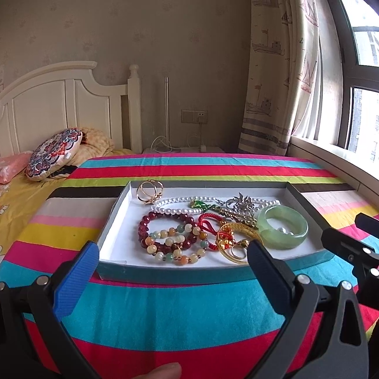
(1) The curtain at pixel (281, 73) — depth?
Solution: ~65.9 cm.
(2) The spot at (142, 74) — depth?
Solution: ~89.9 cm.
(3) The striped cloth at pixel (202, 309) — depth?
Solution: ~13.2 cm.
(4) The round patterned cushion at pixel (53, 153) — depth?
Solution: ~62.7 cm.
(5) The tan pillow at pixel (94, 142) — depth?
Solution: ~88.6 cm.
(6) The spot at (261, 100) — depth?
Solution: ~79.3 cm.
